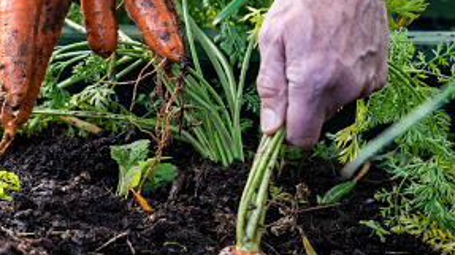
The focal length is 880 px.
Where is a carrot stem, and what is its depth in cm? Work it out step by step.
Location: (257, 194)
Opposite edges: (243, 251), (279, 129)
Size in pixels = √((279 - 243)² + (251 - 129)²) = 127 px
Actual size ≈ 7.7 cm
Distance = focal length × actual size / size in pixels = 880 × 7.7 / 127 = 53.4 cm
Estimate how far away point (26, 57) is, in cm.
61.8
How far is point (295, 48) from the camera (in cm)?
52.0
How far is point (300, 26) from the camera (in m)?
0.519
